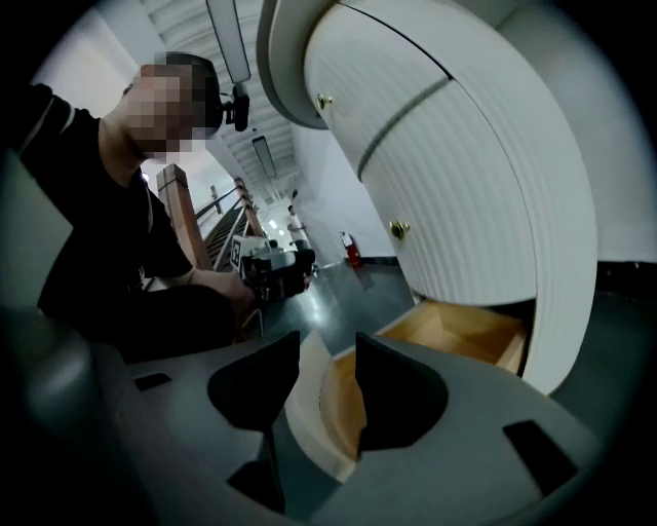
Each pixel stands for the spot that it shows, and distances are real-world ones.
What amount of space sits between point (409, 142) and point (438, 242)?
0.116m

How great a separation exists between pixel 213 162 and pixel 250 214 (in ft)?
11.160

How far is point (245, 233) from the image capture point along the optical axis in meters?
2.218

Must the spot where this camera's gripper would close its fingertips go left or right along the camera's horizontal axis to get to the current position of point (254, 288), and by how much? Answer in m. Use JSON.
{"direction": "left", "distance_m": 0.146}

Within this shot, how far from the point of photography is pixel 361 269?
5.314 feet

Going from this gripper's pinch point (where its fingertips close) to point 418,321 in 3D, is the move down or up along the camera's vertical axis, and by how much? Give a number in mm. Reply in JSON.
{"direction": "down", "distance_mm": 72}

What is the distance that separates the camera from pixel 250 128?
1.807 meters

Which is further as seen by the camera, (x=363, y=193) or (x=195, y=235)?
(x=363, y=193)

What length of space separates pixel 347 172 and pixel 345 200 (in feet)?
1.184

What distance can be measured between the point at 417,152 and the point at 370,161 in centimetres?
8.8

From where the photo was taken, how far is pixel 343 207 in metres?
1.739

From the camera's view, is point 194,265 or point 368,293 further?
point 368,293

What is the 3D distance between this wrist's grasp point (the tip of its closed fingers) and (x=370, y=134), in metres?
0.228

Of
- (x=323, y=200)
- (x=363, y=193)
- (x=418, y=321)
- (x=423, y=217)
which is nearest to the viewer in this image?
(x=423, y=217)

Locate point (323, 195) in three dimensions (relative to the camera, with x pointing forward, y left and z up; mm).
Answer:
(2258, 82, 995)

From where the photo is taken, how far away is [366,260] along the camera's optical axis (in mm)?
1751

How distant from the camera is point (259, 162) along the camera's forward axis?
2.681 m

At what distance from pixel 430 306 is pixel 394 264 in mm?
981

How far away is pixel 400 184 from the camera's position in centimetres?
17.1

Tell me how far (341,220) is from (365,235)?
2.045 feet

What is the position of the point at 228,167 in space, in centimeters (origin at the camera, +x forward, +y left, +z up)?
(215.9, 173.1, 160.0)

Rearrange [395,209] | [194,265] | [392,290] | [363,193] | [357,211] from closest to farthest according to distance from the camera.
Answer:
[395,209] → [194,265] → [392,290] → [363,193] → [357,211]

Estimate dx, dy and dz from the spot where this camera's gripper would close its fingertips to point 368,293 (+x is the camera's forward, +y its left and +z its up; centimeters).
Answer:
(95.0, -27.8, -17.2)

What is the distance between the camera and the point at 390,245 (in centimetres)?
115.2

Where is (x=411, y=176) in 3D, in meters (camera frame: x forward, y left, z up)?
(0.150, -0.092, 0.096)

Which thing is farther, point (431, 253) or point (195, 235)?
point (195, 235)

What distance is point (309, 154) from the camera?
1.978 m
